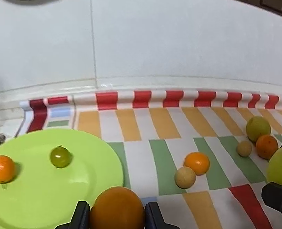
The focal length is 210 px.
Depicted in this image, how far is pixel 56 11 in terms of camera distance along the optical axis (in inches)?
13.08

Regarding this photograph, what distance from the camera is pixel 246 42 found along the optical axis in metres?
0.422

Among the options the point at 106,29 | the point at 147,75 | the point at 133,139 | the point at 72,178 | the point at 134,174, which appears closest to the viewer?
the point at 72,178

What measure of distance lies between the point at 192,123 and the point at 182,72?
0.114 m

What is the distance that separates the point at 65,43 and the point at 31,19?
0.269ft

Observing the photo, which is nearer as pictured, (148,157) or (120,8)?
(148,157)

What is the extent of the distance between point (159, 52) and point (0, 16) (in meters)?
0.316

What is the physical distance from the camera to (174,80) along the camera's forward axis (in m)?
0.443

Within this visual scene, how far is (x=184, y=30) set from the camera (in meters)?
0.394

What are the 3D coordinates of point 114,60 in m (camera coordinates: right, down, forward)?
(-0.050, -0.107, 0.402)

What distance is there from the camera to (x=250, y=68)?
45.5 cm

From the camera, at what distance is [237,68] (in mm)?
452

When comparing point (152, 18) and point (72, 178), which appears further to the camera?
point (152, 18)

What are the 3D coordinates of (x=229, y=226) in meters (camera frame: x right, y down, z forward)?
(0.106, 0.122, 0.205)

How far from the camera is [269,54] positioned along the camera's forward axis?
0.442 meters

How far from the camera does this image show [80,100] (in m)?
0.402

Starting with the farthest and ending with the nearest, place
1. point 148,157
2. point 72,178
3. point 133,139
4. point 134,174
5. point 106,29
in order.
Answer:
1. point 106,29
2. point 133,139
3. point 148,157
4. point 134,174
5. point 72,178

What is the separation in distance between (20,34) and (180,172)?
0.365 meters

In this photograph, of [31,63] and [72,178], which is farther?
[31,63]

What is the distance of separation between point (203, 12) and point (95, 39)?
0.217m

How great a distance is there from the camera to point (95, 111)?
420mm

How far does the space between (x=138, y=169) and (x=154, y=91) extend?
18.8cm

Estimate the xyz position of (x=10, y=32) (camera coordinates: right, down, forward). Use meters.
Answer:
(-0.237, -0.169, 0.328)
